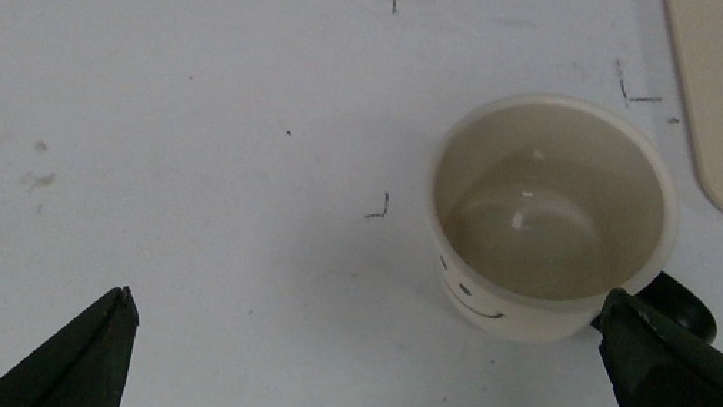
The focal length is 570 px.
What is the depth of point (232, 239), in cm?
34.5
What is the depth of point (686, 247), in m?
0.29
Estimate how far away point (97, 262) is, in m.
0.36
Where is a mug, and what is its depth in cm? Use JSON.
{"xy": [553, 207], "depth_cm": 31.3}
